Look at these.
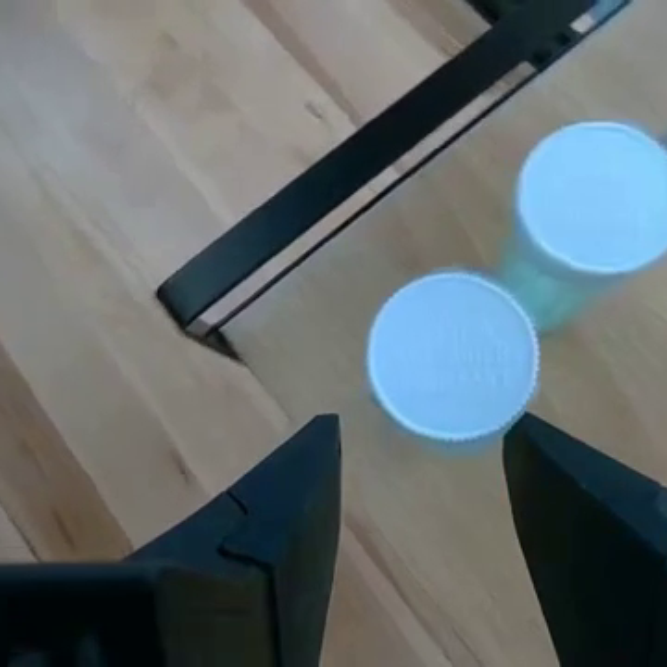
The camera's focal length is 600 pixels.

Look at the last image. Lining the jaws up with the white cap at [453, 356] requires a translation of 0.1 centimetres to the right and 2.1 centimetres up.
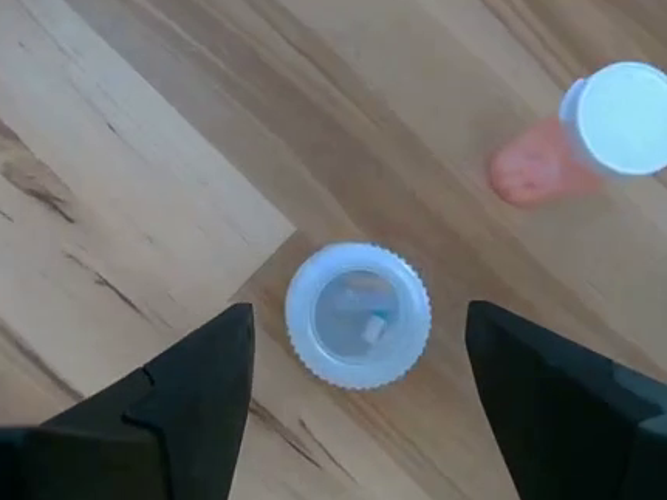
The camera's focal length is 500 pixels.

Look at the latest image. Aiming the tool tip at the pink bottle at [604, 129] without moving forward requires 5.3 centimetres to the right and 3.9 centimetres up.
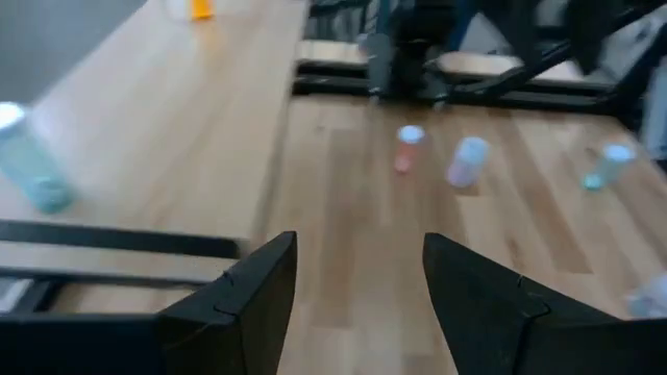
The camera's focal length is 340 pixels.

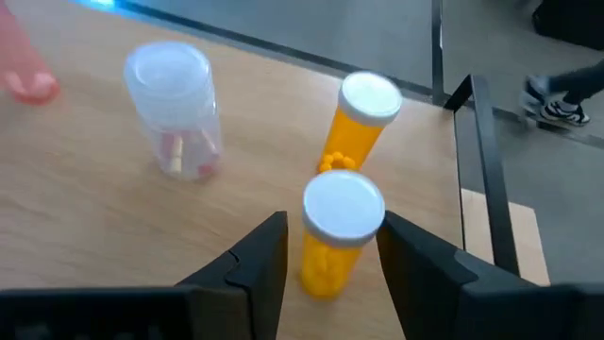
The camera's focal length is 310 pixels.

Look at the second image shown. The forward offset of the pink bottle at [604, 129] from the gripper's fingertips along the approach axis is 1.8 centimetres.
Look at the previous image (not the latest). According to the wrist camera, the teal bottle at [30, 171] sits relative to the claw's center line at 0.4 centimetres up.
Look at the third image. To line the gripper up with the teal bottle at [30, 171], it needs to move 17.4 centimetres to the left.
